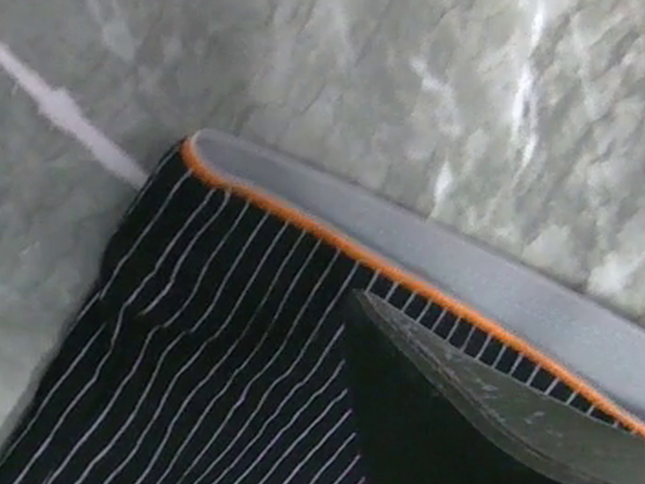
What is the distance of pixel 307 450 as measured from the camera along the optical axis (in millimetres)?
184

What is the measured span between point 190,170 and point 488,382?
0.07 metres

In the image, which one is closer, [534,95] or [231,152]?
[231,152]

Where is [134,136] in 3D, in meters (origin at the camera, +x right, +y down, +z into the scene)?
(-0.036, -0.020, 0.146)

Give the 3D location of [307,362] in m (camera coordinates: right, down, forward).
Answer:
(-0.004, 0.026, 0.177)

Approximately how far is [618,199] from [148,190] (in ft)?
0.36

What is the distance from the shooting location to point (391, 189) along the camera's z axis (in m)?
0.17

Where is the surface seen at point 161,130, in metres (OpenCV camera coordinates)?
(-0.031, -0.021, 0.148)

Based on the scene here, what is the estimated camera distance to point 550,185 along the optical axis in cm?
18.5

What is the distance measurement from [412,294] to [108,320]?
0.07 metres

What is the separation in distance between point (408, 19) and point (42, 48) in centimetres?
7.2

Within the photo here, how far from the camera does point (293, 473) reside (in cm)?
18.4

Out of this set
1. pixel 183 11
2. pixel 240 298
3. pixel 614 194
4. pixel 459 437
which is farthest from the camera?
pixel 614 194

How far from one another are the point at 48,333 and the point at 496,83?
0.11 meters

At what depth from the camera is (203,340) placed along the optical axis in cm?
16.5

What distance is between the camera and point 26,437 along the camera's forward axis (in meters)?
0.16

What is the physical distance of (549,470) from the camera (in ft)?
0.24

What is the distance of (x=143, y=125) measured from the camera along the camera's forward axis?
0.15m

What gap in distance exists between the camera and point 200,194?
6.07 inches

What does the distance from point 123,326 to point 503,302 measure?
87 millimetres

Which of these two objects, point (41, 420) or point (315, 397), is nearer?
point (41, 420)

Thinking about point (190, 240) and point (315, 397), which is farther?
point (315, 397)

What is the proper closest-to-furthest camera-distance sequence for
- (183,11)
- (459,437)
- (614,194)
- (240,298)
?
(459,437)
(183,11)
(240,298)
(614,194)
